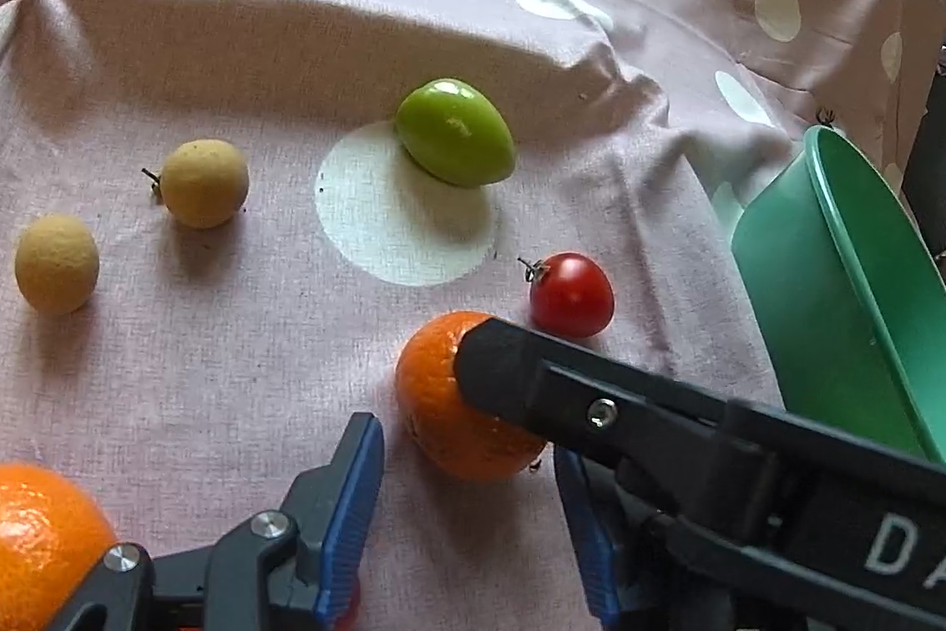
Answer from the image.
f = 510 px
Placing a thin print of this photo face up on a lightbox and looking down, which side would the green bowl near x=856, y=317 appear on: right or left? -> right
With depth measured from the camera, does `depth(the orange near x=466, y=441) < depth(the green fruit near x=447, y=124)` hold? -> yes
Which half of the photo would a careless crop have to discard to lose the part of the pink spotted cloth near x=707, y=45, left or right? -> right
